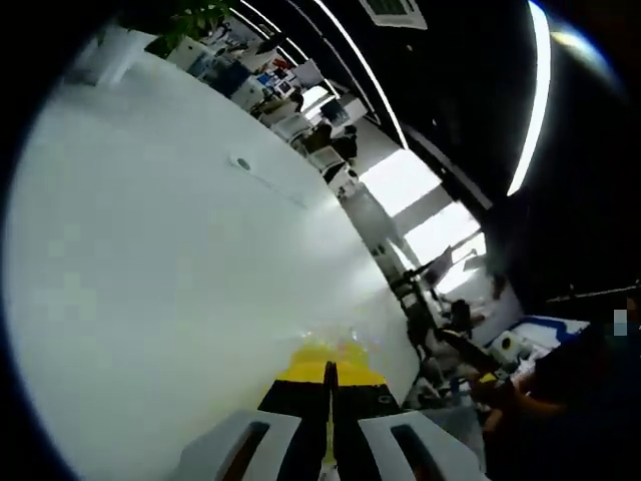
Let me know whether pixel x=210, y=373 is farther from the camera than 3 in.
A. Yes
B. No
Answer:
A.
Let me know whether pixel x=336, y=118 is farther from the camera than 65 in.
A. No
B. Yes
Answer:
B.
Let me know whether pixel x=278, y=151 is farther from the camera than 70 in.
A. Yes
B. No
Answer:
B.
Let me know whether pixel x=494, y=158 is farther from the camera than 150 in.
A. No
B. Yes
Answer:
A.
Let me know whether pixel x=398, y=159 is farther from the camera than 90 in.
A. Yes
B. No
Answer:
A.
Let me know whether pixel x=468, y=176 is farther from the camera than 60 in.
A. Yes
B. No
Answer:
A.
